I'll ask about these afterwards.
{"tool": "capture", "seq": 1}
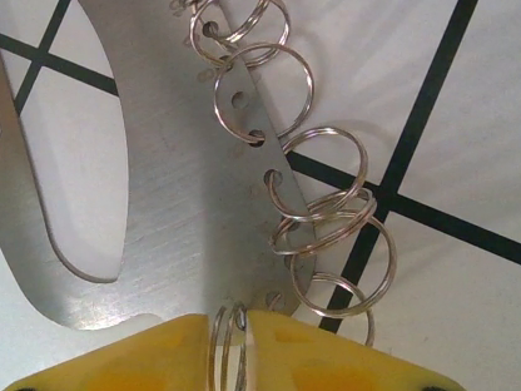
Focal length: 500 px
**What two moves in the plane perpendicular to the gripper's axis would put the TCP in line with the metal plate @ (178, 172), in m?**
0.012 left, 0.015 up

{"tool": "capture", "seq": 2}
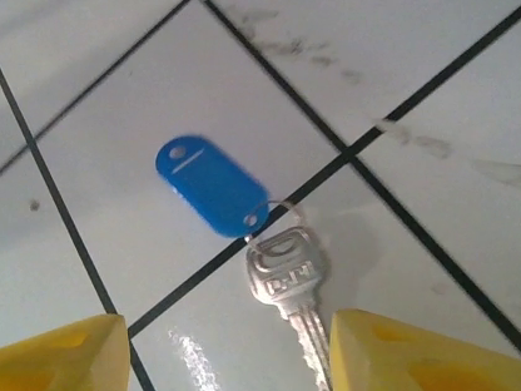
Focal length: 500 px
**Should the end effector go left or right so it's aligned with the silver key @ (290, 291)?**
right

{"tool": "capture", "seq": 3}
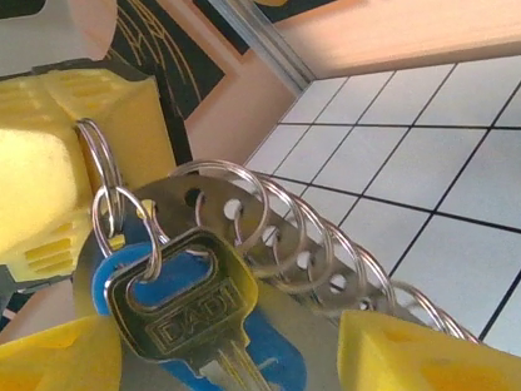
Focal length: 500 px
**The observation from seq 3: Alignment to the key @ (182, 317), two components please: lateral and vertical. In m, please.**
0.009 left, 0.003 up

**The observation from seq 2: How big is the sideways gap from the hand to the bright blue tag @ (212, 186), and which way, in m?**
0.004 left

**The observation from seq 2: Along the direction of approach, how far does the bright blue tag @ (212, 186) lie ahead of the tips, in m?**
0.081

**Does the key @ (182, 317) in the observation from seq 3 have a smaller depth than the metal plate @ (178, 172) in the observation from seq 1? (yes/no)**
Yes

